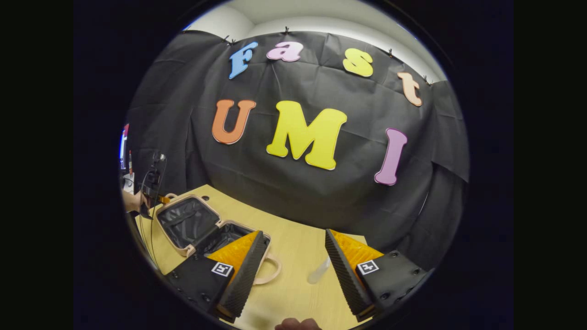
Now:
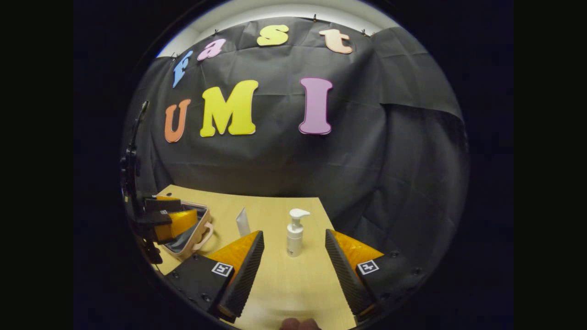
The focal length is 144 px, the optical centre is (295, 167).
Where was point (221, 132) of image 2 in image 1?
[295, 157]
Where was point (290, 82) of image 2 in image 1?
[375, 127]
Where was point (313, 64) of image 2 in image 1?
[394, 112]
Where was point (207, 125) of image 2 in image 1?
[277, 143]
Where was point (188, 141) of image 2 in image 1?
[245, 150]
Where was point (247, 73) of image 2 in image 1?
[333, 100]
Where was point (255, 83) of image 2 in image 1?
[344, 117]
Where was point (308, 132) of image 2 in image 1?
[380, 181]
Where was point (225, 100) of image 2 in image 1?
[307, 123]
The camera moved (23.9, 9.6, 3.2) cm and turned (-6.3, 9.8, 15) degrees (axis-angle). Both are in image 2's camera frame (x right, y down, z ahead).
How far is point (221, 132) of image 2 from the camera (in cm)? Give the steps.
Match in image 1: (295, 157)
Lens distortion: too large to triangulate
Depth by eye ≈ 68.0 cm
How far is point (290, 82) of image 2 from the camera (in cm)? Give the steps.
Match in image 1: (375, 127)
Lens distortion: too large to triangulate
Depth by eye ≈ 60.0 cm
